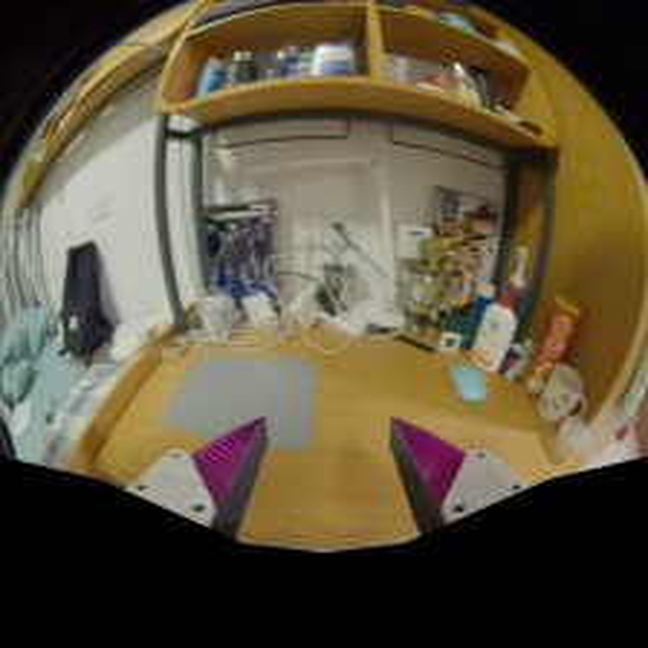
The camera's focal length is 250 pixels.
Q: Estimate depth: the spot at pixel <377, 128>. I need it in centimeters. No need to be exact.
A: That's 49 centimeters.
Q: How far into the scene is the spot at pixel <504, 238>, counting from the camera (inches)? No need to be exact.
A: Approximately 22 inches.
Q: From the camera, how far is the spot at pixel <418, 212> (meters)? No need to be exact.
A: Approximately 0.60 meters.
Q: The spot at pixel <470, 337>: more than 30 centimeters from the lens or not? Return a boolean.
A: True
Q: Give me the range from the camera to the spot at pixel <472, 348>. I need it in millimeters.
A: It's roughly 513 millimeters from the lens.
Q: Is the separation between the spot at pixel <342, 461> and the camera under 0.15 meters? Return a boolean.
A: False
